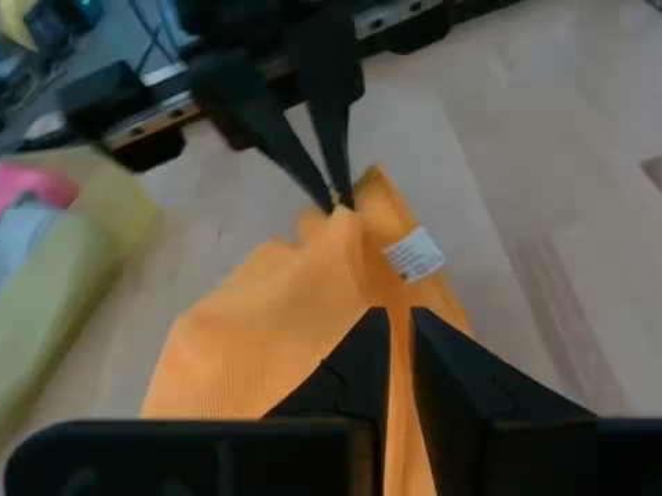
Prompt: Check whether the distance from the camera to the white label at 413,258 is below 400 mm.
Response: Yes.

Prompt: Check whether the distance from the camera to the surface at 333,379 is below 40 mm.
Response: No.

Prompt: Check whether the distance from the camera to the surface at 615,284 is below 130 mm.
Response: No.

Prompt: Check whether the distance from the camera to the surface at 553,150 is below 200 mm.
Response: No.

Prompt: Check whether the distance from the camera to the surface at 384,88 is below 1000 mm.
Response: Yes.

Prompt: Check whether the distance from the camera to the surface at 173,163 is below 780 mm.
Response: Yes.

